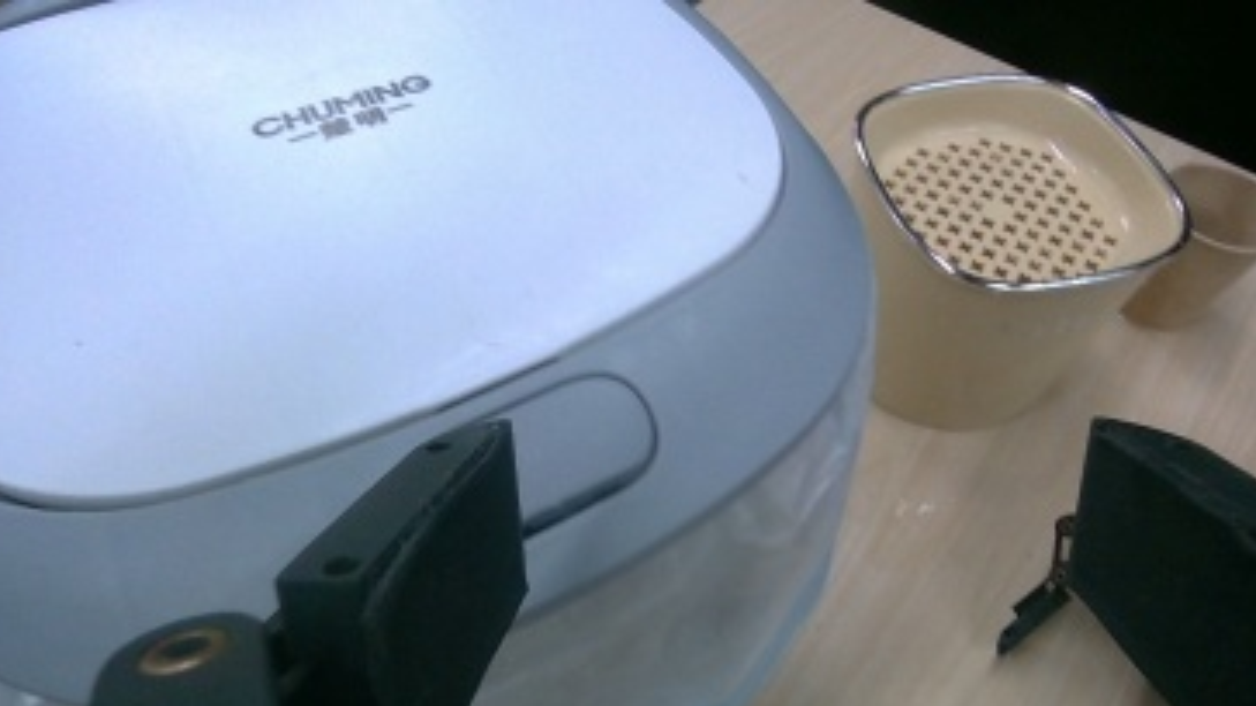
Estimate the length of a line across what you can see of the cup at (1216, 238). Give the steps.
True span ≈ 9.0 cm
Endpoints: (1186, 323), (1240, 173)
Apparent span = √((1240 − 1186)² + (323 − 173)²) = 159 px
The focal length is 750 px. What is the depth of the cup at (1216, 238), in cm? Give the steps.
Depth = focal length × true span / apparent span = 750 × 9.0 / 159 = 42.5 cm
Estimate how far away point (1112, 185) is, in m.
0.38
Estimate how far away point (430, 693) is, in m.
0.07
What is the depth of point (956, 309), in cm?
33.8
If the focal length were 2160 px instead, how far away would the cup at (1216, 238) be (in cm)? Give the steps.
Depth = focal length × true span / apparent span = 2160 × 9.0 / 159 = 122.3 cm
